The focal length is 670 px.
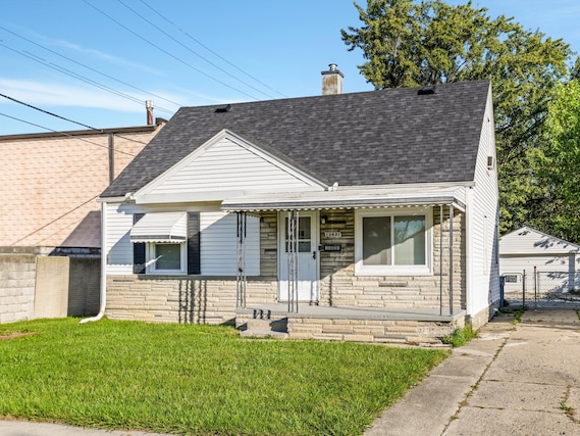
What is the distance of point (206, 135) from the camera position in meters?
17.8

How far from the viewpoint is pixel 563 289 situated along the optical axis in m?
32.9

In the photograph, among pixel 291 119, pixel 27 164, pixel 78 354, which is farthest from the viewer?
pixel 27 164

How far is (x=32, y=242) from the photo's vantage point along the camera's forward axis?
76.8 ft

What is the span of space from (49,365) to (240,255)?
19.2 ft

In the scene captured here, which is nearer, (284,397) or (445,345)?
(284,397)

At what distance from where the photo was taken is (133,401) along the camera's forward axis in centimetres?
726

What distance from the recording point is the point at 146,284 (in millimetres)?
16010

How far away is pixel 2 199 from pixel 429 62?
2196 centimetres

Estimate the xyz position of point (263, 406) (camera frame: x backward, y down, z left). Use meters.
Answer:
(-6.99, 1.96, 0.28)

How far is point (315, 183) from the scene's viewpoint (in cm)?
1448

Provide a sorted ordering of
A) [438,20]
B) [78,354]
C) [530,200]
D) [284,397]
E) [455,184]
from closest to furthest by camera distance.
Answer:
[284,397]
[78,354]
[455,184]
[438,20]
[530,200]

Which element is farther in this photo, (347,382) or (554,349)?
(554,349)

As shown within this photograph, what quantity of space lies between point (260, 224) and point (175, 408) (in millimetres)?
8368

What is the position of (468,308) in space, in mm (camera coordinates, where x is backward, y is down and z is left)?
(-13421, 1821, -3580)

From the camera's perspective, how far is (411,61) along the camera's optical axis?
35.2m

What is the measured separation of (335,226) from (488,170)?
17.2ft

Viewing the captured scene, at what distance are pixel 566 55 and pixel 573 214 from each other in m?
8.67

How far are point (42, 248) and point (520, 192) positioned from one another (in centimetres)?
2613

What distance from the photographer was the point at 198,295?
51.0 feet

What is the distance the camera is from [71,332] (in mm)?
13894

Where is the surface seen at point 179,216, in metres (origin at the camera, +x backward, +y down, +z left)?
(-15.38, -0.02, 2.51)
